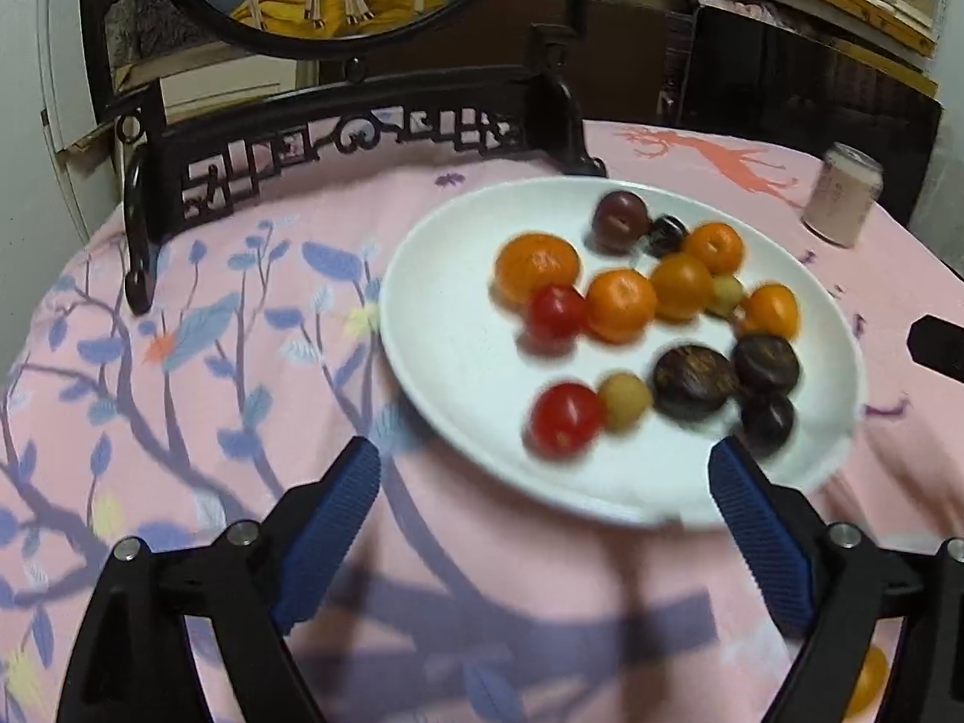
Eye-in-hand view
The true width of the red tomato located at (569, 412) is 2.6 cm.
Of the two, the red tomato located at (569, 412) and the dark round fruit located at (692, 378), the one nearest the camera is the red tomato.
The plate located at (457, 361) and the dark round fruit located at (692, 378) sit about 10.6 cm from each other.
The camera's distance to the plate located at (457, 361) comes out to 20.9 cm.
